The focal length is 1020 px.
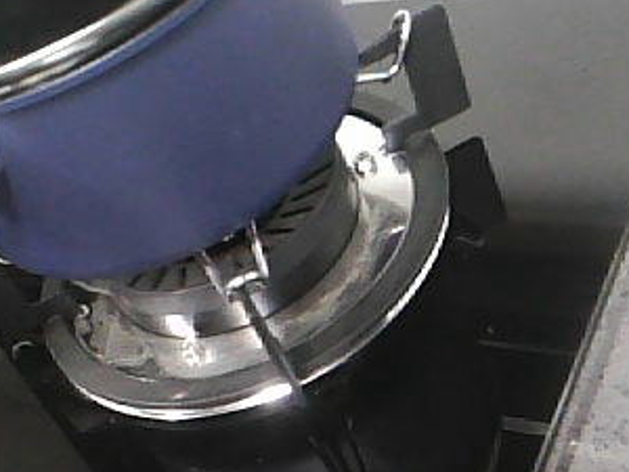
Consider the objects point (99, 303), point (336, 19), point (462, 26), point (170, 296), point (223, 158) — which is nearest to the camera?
point (223, 158)

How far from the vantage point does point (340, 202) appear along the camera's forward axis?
0.39 meters

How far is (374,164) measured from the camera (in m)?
0.42

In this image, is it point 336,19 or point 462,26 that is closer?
point 336,19

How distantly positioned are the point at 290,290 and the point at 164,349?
5.5 centimetres

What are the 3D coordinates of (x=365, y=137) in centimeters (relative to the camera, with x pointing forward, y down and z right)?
(43.6, -4.1, 2.1)

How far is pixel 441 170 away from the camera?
1.332 feet

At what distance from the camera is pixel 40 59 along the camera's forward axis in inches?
10.89

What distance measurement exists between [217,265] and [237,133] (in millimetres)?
54

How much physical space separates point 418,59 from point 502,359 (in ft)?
0.40

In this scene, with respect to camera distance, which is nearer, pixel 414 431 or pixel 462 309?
pixel 414 431

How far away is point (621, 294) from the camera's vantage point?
0.35 meters

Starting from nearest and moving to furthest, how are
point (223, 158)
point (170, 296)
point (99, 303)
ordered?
point (223, 158), point (170, 296), point (99, 303)

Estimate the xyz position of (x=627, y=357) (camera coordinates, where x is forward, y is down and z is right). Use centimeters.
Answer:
(33.5, 3.9, 9.8)

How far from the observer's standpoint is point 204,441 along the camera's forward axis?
14.31 inches

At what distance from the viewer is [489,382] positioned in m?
0.34

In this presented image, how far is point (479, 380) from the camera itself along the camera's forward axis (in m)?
0.34

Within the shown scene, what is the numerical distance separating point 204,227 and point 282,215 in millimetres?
55

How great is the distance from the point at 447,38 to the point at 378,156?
0.05 metres

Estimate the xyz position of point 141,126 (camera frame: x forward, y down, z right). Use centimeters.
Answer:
(29.9, -3.2, -5.1)

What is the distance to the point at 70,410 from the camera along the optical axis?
39.9cm

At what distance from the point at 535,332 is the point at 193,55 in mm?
147

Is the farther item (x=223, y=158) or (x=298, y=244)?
(x=298, y=244)
